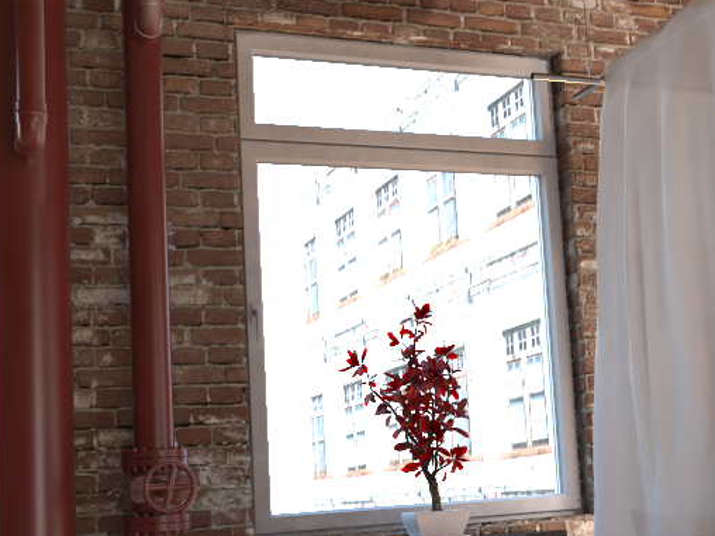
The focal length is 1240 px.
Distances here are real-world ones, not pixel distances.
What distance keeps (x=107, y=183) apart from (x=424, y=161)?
117 cm

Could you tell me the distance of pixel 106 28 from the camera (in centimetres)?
431

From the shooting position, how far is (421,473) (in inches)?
176

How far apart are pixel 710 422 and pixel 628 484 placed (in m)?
0.34

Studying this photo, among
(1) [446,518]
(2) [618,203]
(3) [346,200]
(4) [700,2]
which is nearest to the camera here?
(4) [700,2]

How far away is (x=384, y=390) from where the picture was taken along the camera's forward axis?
420 centimetres

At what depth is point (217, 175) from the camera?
4342 millimetres

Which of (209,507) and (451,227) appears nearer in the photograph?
(209,507)

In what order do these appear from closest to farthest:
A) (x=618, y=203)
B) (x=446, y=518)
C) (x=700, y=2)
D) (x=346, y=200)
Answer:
(x=700, y=2), (x=618, y=203), (x=446, y=518), (x=346, y=200)

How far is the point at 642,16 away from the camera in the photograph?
5032 mm

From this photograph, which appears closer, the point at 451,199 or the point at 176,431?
the point at 176,431

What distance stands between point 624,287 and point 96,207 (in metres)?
1.88

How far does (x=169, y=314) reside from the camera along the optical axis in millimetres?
3982

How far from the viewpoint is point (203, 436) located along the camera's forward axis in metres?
4.15

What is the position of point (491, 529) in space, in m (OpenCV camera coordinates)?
(0.49, 0.94, 4.41)

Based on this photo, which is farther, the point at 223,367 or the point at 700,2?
the point at 223,367

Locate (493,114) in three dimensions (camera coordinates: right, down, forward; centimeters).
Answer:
(53, -60, 483)

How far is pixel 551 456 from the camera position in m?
4.63

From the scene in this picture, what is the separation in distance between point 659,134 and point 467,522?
6.40 feet

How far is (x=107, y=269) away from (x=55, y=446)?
2.24ft

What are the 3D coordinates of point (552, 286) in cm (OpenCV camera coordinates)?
(75, 7, 476)

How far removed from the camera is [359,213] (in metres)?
4.58

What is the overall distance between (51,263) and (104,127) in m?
0.63
